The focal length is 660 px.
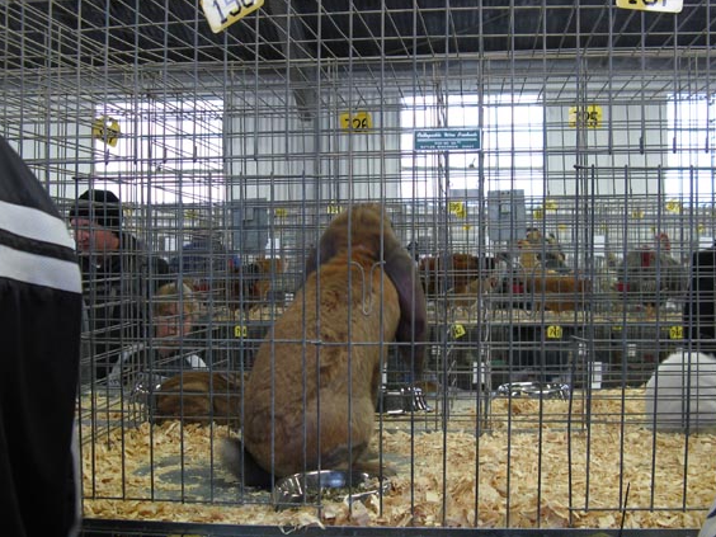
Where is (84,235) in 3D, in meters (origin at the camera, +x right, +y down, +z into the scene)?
(-1.52, -0.18, 3.68)

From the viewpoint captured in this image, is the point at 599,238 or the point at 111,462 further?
the point at 599,238

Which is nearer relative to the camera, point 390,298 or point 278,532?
point 278,532

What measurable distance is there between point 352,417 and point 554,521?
0.96m

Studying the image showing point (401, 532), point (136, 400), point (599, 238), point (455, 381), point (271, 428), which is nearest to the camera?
point (401, 532)

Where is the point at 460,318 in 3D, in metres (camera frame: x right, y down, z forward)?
(1.00, 0.49, 6.41)

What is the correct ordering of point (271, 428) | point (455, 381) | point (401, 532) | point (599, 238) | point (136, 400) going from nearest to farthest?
point (401, 532) < point (271, 428) < point (136, 400) < point (455, 381) < point (599, 238)

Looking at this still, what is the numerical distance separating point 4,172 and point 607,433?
3.31 meters

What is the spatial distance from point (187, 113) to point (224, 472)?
209 centimetres

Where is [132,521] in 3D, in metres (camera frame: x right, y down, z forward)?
(-0.78, 0.88, 2.26)

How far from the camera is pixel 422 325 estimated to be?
381cm

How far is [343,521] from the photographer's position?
88.2 inches

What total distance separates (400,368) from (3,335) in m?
4.04

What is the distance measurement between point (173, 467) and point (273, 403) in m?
0.78

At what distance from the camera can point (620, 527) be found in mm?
2089

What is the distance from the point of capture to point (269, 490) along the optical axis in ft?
8.81

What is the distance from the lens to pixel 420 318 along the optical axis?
3770mm

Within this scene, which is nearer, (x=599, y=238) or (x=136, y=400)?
(x=136, y=400)

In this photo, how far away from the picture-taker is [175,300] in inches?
130

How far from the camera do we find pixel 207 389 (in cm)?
368

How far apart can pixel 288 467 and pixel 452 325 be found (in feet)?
6.11

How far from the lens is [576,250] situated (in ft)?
7.47

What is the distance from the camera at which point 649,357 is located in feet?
21.3
